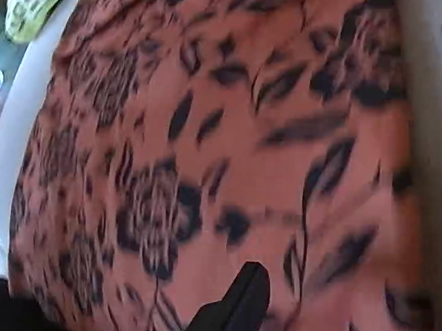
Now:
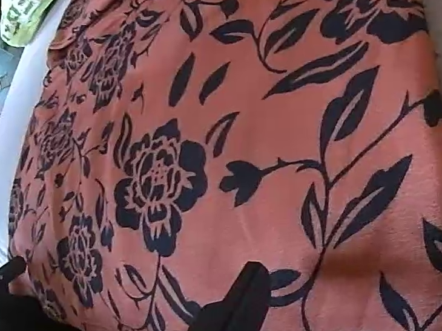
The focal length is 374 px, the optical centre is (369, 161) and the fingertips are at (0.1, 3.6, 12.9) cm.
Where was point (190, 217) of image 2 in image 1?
[186, 251]
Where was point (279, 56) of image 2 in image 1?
[270, 108]
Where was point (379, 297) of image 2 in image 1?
out of view
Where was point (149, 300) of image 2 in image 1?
[147, 320]
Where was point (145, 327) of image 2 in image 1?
out of view
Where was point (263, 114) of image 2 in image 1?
[254, 165]
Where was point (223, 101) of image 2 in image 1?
[218, 146]
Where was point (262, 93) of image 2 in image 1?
[253, 144]
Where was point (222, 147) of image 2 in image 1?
[216, 191]
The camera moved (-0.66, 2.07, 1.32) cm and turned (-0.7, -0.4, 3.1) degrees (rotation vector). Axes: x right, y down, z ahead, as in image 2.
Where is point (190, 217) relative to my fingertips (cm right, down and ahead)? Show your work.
Same point in image 1: (186, 251)
Lens distortion: too large to triangulate
Depth ~ 13.9 cm
Right of the camera ~ -7.3 cm
Down from the camera ~ 2.3 cm
Offset = (right, down, depth) - fingertips = (-7.3, 2.3, 13.9) - (0.1, 3.6, 12.9) = (-7.4, -1.3, 1.0) cm
Between the fingers? no
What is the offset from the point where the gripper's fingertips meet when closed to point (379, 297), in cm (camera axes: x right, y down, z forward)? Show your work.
Same point in image 1: out of view, so can't triangulate
Depth ~ 10.5 cm
Right of the camera ~ 0.3 cm
Down from the camera ~ 4.0 cm
Offset = (right, down, depth) - fingertips = (0.3, 4.0, 10.5) - (0.1, 3.6, 12.9) = (0.2, 0.4, -2.4) cm
Between the fingers? yes
